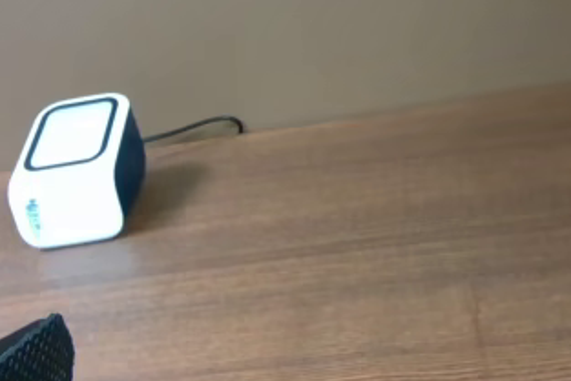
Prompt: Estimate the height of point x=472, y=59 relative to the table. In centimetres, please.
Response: 4.0

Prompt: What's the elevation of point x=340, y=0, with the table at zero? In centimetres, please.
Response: 12.2

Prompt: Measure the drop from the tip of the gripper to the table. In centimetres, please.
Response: 18.3

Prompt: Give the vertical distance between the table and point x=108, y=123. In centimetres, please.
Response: 7.6

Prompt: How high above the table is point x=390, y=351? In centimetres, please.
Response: 0.0

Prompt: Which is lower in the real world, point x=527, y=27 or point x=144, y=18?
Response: point x=527, y=27

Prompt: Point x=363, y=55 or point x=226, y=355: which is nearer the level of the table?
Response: point x=226, y=355

